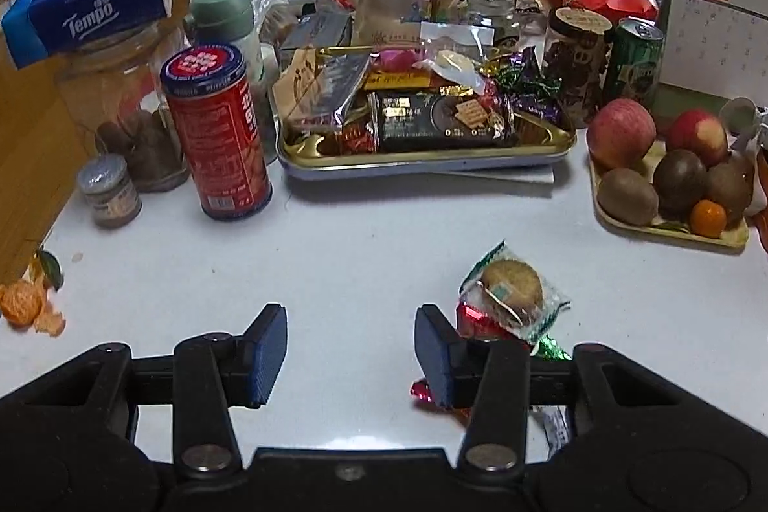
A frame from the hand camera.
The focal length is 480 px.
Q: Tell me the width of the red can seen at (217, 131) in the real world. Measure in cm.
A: Maybe 6.9 centimetres.
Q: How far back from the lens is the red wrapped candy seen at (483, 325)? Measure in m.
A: Roughly 0.322 metres from the viewpoint.
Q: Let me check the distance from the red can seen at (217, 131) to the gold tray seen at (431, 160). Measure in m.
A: Just about 0.190 metres.
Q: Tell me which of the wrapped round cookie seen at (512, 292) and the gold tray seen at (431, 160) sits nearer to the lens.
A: That's the wrapped round cookie.
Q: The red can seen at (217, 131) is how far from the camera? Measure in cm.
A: Depth: 38.8 centimetres.
